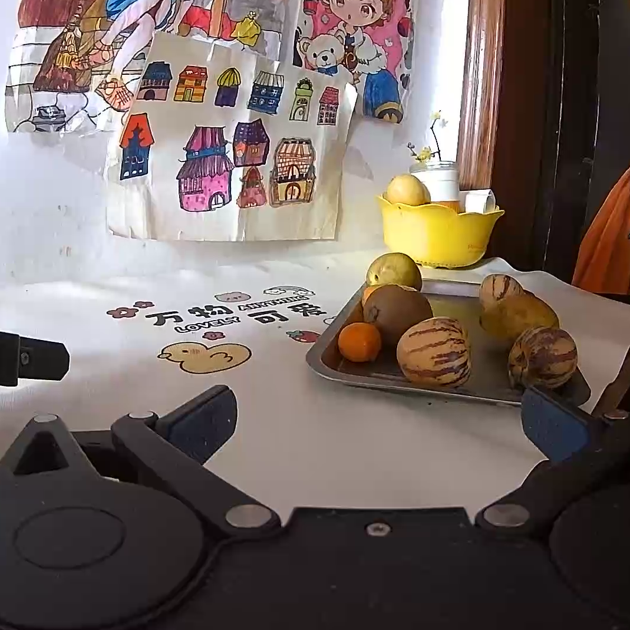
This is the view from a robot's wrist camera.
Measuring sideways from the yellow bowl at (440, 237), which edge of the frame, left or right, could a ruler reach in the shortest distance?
Right.
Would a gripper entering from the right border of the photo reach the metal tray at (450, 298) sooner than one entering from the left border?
Yes.
